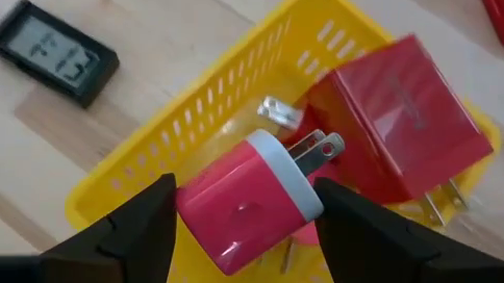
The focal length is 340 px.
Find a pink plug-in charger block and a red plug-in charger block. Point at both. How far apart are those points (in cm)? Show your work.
Pink plug-in charger block: at (241, 205), depth ≈ 9.3 cm
Red plug-in charger block: at (397, 121), depth ≈ 12.3 cm
Offset across the image ≈ 6.4 cm
Depth offset = 12.3 - 9.3 = 3.0 cm
Straight-line distance = sqrt(offset across the image^2 + depth offset^2) = sqrt(6.4^2 + 3.0^2) = 7.1 cm
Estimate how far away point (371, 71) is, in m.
0.13
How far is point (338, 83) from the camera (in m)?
0.13
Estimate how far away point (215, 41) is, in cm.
21.1
